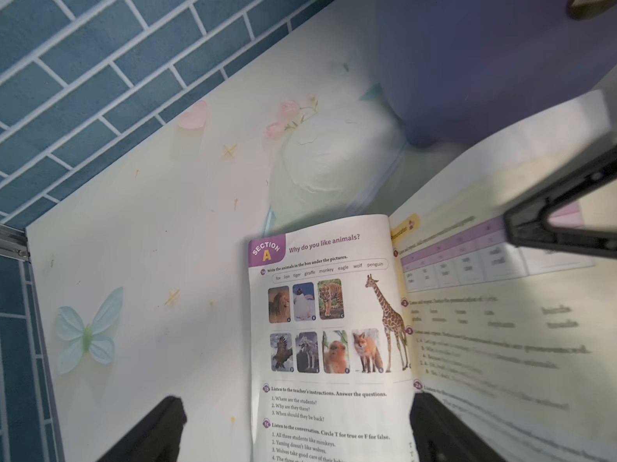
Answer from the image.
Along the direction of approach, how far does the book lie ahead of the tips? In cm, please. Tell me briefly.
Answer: 12.1 cm along the approach axis.
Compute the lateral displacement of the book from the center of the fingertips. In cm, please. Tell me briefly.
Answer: Estimate: 8.9 cm right.
